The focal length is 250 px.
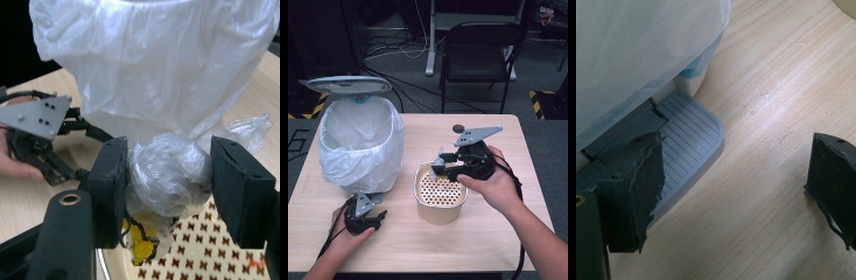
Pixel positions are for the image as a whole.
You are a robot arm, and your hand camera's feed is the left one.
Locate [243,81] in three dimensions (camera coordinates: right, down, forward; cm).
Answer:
(12.0, -6.8, 29.0)

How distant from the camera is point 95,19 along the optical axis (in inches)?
8.13

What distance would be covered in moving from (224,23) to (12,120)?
0.226 metres

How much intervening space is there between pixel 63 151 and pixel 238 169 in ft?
1.227

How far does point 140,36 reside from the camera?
20.7cm

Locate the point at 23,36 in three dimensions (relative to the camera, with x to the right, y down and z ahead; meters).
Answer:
(-0.532, -0.474, 1.169)

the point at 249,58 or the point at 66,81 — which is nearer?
the point at 249,58

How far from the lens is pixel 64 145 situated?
42.3cm

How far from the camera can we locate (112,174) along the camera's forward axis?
3.00 inches

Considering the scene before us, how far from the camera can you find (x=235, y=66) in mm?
255

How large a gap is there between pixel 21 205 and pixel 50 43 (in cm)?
23.3

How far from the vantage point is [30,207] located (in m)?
0.361

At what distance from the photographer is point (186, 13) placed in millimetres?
198

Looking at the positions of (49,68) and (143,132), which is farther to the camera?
(49,68)

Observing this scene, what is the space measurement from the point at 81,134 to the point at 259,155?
0.289m

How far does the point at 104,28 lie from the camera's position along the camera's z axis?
0.207 meters

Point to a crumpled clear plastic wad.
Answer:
[168, 172]

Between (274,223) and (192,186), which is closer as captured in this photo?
(274,223)
